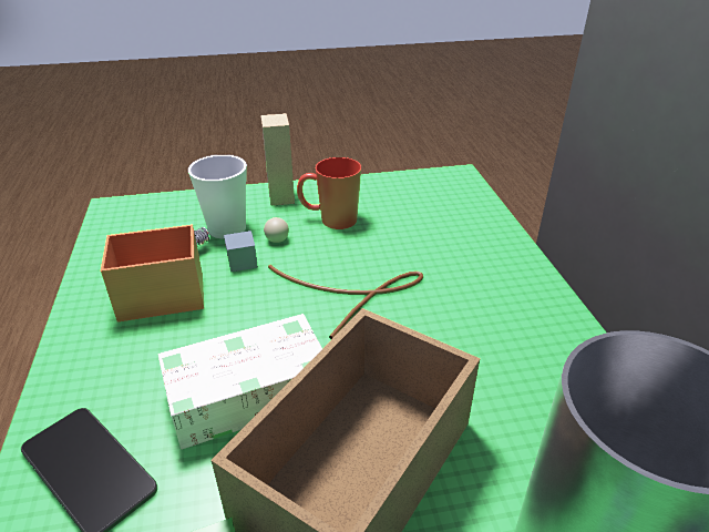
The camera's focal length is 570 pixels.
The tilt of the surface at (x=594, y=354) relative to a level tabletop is 90°.
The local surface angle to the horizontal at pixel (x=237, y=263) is 90°.
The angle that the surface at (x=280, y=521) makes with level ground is 90°.
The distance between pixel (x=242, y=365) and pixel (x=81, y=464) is 18 centimetres.
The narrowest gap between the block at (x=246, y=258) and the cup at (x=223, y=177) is 5 centimetres.
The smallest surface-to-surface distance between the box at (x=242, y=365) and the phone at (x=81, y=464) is 4 centimetres.
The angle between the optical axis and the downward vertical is 54°.
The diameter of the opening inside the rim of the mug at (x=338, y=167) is 7 centimetres.
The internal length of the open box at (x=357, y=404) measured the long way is 21 centimetres.
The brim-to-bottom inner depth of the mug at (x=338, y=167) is 9 centimetres.
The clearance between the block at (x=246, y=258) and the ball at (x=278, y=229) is 3 centimetres.
